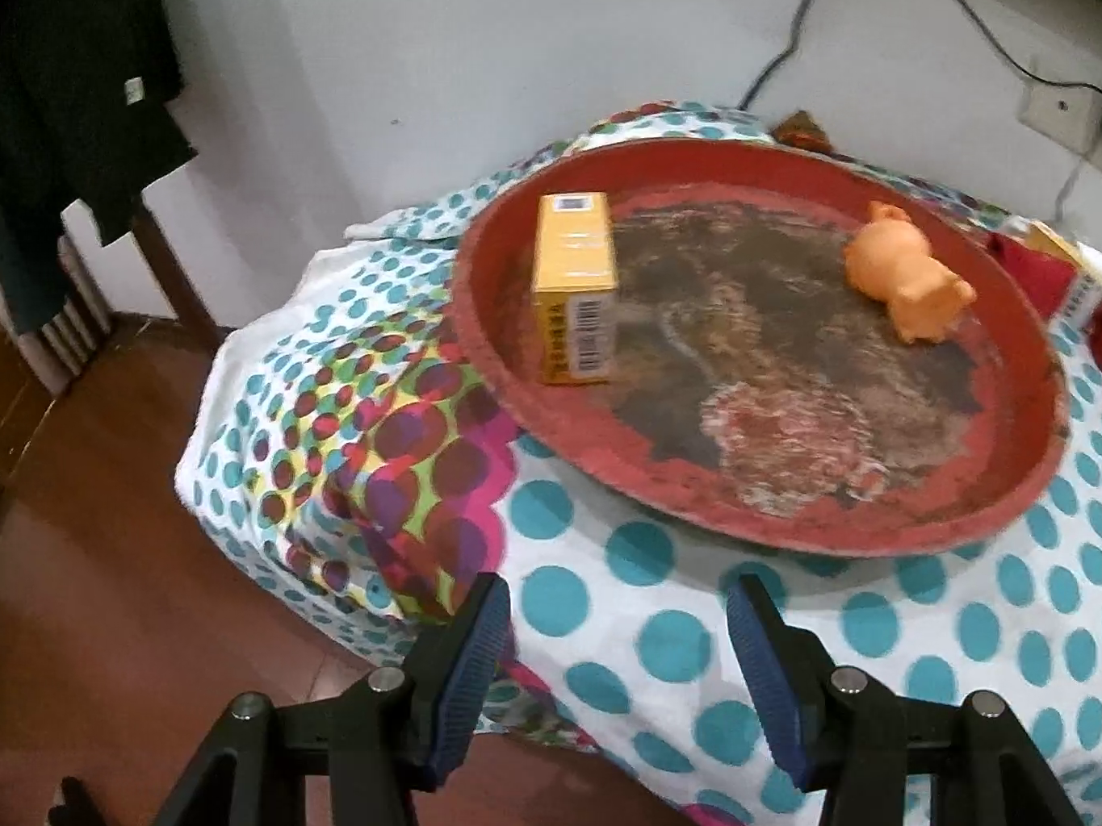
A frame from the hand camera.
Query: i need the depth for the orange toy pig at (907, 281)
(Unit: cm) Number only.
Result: 21.0
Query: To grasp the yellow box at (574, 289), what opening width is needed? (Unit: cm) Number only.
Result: 3.2
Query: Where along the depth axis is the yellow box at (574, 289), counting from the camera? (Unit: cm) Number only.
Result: 17.3
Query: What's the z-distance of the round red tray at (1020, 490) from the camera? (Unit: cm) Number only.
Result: 13.5
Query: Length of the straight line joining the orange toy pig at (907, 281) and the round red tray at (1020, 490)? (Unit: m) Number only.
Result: 0.126
